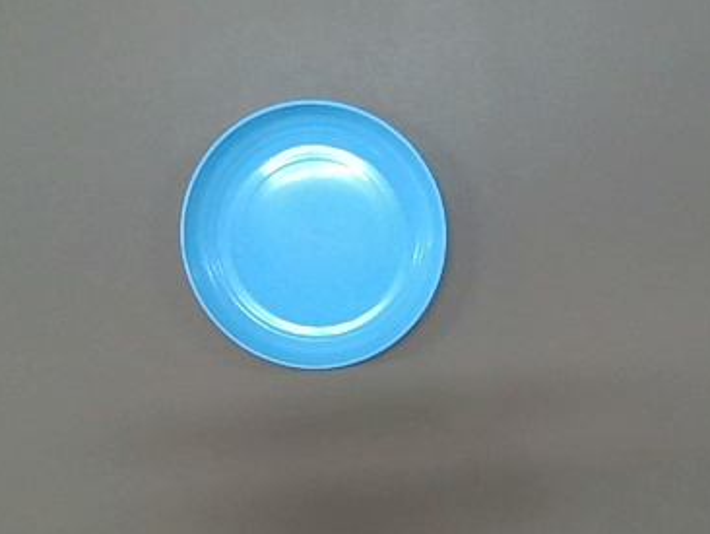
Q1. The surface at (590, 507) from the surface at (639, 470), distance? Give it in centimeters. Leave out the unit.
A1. 5

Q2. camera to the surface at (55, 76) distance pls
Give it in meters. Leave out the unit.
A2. 0.59

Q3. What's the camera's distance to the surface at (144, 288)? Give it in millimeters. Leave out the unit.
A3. 595

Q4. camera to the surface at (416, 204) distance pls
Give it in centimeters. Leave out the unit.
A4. 57

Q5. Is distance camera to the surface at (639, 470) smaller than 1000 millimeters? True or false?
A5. true

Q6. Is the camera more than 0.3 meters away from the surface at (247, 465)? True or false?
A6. true

